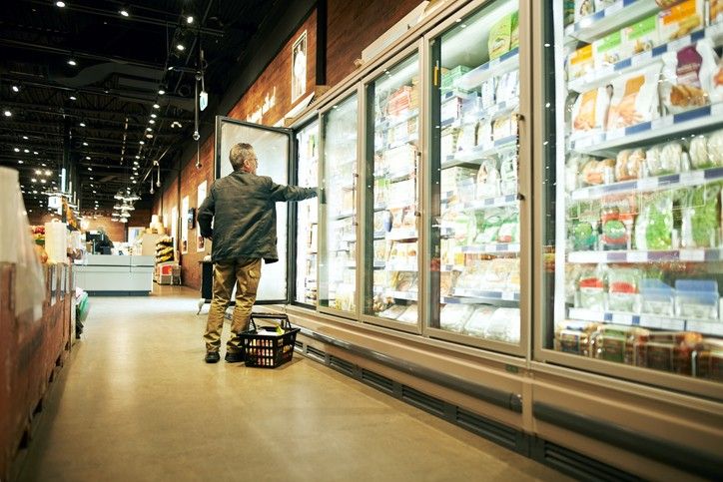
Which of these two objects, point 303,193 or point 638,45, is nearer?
point 638,45

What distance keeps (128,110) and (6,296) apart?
600 inches

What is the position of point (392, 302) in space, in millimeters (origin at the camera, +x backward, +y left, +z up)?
(-3832, -239, -471)

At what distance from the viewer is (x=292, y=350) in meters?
4.25

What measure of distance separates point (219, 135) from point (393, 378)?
2.98m

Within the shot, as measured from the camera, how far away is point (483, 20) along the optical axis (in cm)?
301

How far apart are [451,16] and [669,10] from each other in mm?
1195

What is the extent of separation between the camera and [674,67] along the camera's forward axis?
2.07m

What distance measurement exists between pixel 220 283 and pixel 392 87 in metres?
2.16

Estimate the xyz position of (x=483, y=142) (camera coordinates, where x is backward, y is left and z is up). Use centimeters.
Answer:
(-311, -75, 61)

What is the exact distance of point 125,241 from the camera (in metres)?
37.3

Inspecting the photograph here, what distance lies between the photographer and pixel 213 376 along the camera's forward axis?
3689 millimetres

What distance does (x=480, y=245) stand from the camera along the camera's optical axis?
282 cm

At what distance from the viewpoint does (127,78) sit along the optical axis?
36.1 ft

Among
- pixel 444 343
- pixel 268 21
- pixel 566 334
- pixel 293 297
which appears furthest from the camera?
pixel 268 21

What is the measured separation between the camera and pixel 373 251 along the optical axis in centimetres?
390

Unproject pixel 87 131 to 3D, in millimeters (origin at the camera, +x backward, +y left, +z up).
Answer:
(-17328, 9420, 3775)

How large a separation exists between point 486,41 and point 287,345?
2736 mm

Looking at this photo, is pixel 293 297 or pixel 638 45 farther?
pixel 293 297

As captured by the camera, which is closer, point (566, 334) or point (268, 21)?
point (566, 334)

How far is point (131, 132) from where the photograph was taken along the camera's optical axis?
53.9 ft

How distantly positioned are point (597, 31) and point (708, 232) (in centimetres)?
110

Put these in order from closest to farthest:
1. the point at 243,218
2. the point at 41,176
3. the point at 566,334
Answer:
1. the point at 566,334
2. the point at 243,218
3. the point at 41,176
